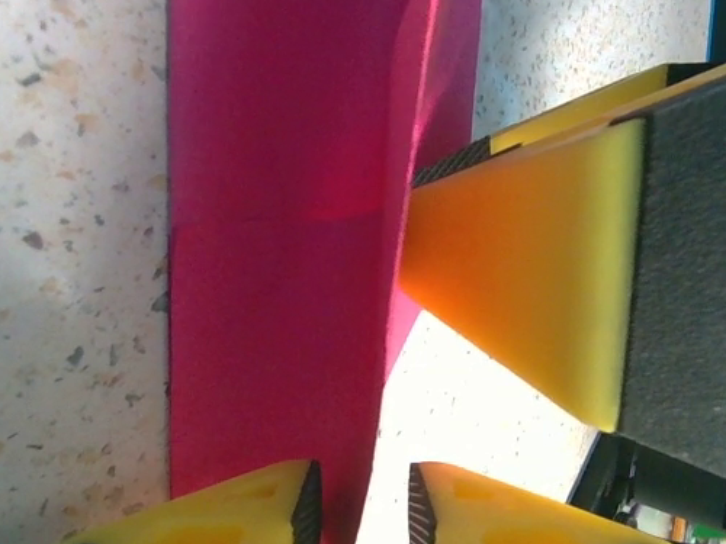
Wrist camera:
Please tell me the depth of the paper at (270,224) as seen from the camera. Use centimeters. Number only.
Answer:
9.3
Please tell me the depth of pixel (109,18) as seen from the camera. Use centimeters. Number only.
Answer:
7.2
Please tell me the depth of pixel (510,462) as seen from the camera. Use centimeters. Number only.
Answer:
21.8
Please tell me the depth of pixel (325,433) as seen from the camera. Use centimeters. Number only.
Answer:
9.7
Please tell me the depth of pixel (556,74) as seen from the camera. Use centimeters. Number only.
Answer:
19.8
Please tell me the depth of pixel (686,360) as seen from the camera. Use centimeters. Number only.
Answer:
6.3
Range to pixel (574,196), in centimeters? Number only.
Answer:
6.3
